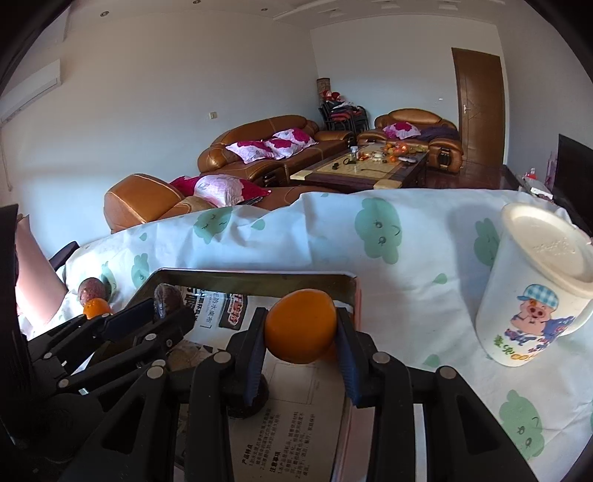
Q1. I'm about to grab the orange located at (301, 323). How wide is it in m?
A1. 0.034 m

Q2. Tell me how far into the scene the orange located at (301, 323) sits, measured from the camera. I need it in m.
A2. 0.099 m

